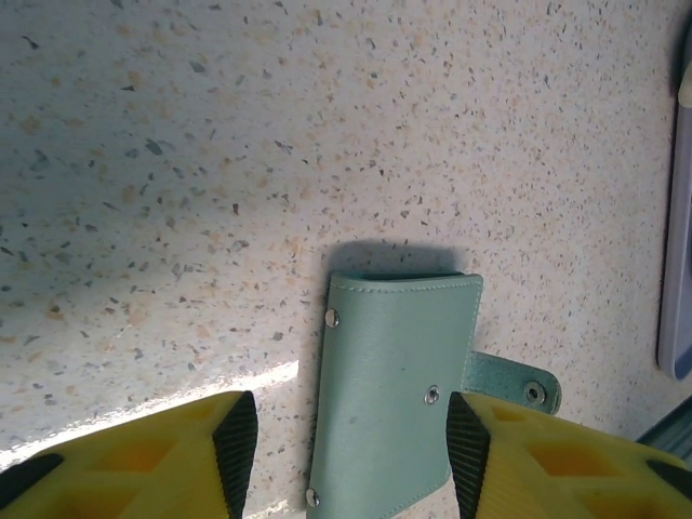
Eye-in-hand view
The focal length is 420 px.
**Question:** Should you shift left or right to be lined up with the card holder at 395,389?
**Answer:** Right for the card holder at 395,389.

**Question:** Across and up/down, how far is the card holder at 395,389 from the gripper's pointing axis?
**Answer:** Move 0.017 meters right and 0.049 meters down.

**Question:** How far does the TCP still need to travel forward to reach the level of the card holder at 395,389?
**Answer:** 0.057 meters from the fingertips.

